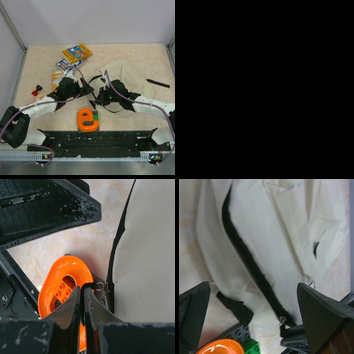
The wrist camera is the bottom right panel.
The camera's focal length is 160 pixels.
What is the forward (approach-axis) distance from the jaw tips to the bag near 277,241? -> 16.4 centimeters
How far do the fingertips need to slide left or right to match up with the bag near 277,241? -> right 5.1 centimeters
